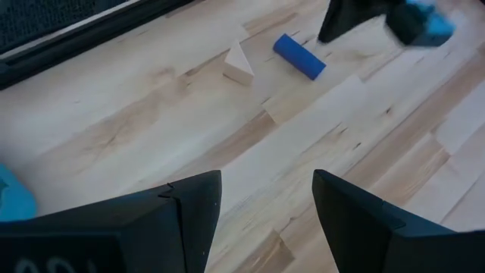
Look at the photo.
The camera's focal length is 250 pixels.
The left-right offset of the small wood wedge with respect to the end effector is 18 millimetres left.
In the gripper's forward direction, the gap from the tips to the small wood wedge measures 224 millimetres.
